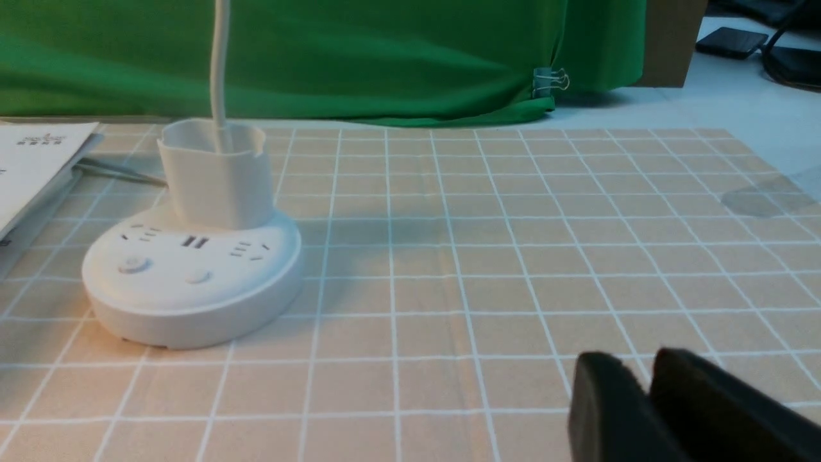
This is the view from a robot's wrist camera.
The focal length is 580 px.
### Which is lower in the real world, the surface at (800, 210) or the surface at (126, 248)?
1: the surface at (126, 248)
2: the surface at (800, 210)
2

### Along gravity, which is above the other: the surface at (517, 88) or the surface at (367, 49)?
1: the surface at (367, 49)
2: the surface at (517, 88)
1

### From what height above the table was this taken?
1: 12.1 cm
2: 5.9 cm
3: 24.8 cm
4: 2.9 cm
3

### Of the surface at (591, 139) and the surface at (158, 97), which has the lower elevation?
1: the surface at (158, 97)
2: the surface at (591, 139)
2

